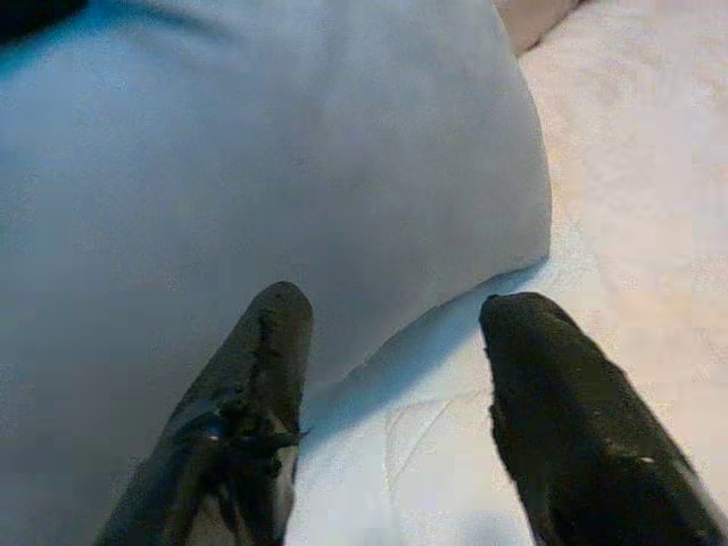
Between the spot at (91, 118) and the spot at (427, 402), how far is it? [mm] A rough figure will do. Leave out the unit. 226
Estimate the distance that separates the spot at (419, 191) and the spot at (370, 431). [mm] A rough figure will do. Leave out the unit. 150
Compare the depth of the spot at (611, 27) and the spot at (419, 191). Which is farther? spot at (611, 27)
